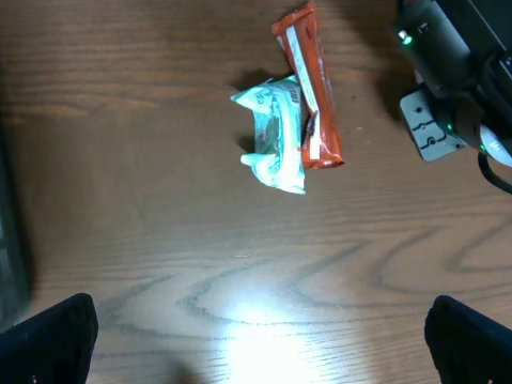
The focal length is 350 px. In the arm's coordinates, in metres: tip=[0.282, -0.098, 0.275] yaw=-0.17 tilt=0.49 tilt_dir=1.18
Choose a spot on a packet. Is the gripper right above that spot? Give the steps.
Packet: at (272, 100)
Going straight down, the gripper lands at: (226, 229)
Offset right in the image ~ 0.041 m
Offset up in the image ~ 0.129 m
Image right, in the arm's axes = (cos(yaw), sin(yaw)) = (cos(-0.17), sin(-0.17)) = (0.986, -0.169)
Image up, in the arm's axes = (-sin(yaw), cos(yaw)) = (0.169, 0.986)
Move = offset right * image right + offset up * image up = 0.041 * (0.986, -0.169) + 0.129 * (0.169, 0.986) = (0.062, 0.120) m
New position = tip + move = (0.282, -0.098) + (0.062, 0.120) = (0.344, 0.022) m
Distance to move = sqrt(0.062**2 + 0.120**2) = 0.135 m
Lined up (within 0.02 m)? 0.135 >= 0.02, so no
